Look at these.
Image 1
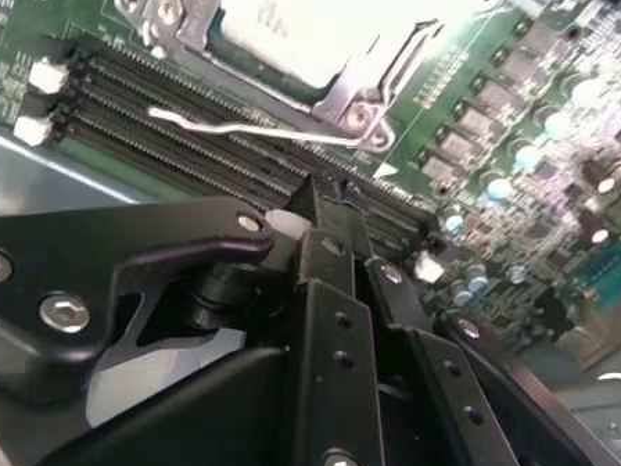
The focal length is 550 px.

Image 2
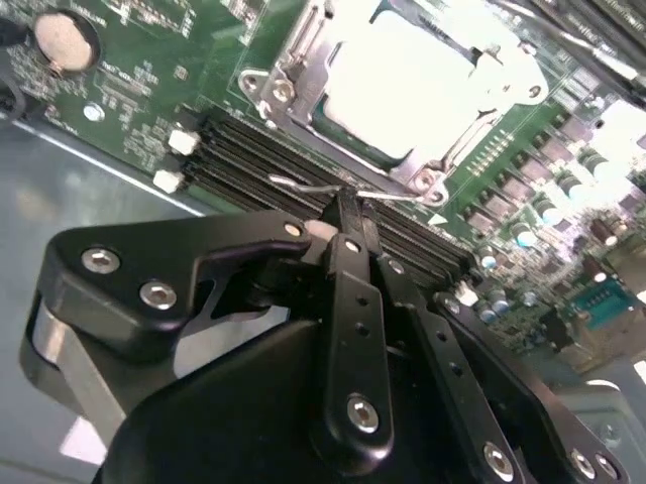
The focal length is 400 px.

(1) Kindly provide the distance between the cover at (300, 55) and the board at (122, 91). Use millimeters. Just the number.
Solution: 76
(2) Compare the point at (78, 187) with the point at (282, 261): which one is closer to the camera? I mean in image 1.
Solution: point at (282, 261)
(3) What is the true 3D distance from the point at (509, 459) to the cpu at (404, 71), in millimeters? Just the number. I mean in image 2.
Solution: 124
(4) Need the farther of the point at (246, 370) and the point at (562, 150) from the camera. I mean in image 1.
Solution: point at (562, 150)
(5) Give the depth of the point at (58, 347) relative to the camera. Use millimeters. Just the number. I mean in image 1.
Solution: 64
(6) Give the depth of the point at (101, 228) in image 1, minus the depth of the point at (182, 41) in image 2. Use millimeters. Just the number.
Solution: -64
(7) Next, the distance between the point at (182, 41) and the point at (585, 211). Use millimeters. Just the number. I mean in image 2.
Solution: 187
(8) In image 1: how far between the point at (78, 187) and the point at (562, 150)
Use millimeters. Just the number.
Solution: 173
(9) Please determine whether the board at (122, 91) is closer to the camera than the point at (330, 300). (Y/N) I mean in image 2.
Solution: N
